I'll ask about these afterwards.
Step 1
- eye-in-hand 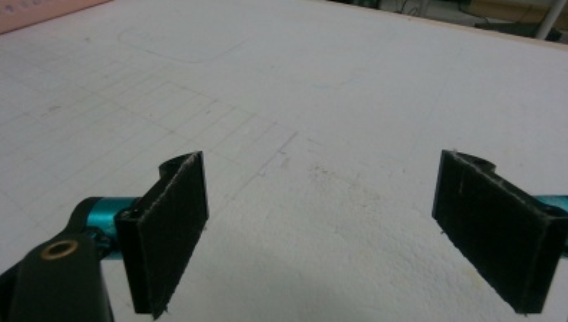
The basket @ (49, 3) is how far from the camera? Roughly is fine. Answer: 0.39 metres.
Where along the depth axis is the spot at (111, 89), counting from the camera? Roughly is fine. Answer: 0.27 metres.
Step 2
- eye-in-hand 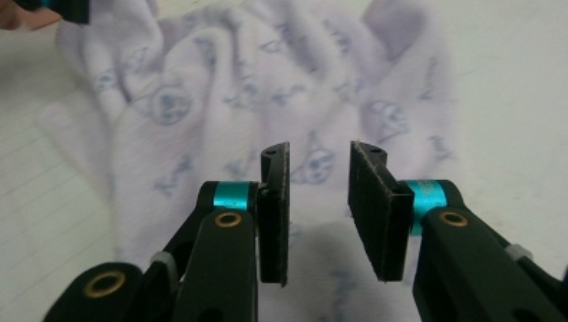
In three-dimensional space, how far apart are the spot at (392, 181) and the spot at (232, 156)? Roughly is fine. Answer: 0.13 metres.
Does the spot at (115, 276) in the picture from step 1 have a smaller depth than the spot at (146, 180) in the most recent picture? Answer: Yes.
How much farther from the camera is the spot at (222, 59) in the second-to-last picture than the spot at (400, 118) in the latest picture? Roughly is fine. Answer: 0.10 metres.
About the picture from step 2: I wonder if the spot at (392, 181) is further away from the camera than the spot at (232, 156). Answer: No.
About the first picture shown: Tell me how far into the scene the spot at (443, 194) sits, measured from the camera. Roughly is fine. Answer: 0.09 metres.
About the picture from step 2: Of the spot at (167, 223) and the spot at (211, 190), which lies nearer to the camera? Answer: The spot at (211, 190).
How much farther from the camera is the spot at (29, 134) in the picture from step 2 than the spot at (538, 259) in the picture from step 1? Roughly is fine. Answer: 0.17 metres.
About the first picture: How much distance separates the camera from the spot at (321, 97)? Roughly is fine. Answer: 0.26 metres.
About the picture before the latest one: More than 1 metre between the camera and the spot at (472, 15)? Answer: Yes.
